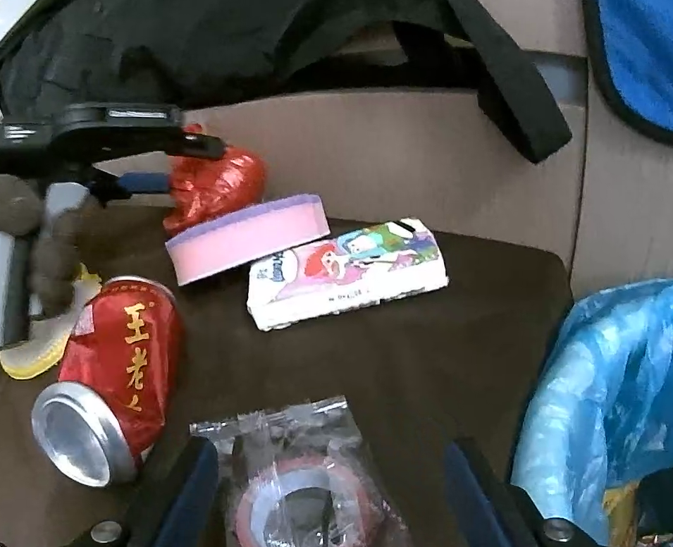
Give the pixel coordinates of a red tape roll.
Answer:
(312, 517)

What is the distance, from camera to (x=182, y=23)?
0.279 meters

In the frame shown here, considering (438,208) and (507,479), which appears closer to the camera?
(507,479)

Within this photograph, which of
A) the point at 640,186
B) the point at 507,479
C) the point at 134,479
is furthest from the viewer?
the point at 640,186

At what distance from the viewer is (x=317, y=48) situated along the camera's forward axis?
0.857 ft

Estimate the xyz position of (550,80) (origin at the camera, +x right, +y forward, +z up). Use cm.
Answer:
(11.7, 20.4, 11.1)

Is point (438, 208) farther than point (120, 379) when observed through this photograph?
Yes

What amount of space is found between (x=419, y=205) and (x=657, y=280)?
0.170 m

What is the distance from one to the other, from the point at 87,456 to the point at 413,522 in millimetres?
149

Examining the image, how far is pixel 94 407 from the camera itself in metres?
0.159

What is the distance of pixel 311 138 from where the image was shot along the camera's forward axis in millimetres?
314

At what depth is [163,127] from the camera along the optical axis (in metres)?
0.245

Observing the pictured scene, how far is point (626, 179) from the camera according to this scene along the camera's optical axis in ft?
0.678

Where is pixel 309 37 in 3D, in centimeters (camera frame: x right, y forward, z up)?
(-1.7, 25.9, 15.8)

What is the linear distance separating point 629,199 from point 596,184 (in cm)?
2.3

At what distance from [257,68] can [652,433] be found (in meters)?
0.352

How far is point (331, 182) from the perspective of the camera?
13.00 inches

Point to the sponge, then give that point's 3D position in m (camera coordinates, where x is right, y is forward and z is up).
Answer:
(249, 234), at (-0.052, 0.256, 0.024)

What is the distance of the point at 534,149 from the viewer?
0.201 metres

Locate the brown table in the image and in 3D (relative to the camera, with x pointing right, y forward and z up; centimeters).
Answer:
(404, 347), at (3.5, 22.2, -3.8)
